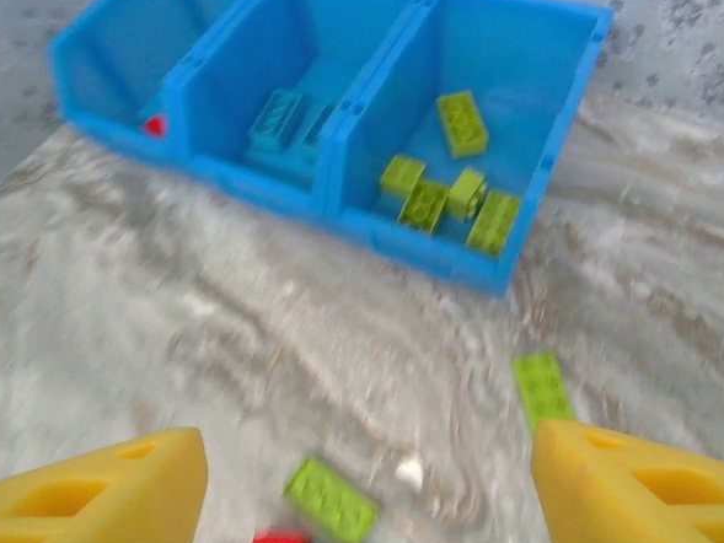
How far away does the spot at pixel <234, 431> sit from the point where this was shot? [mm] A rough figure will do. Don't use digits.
Three hundred seventy millimetres.
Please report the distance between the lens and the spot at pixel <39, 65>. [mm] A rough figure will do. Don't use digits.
Five hundred sixty-one millimetres.
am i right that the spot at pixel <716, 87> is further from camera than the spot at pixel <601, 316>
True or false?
True.
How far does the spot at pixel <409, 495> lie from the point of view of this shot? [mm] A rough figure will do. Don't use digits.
Three hundred thirty-seven millimetres.
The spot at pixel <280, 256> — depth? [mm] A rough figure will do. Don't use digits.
Four hundred thirty-eight millimetres.
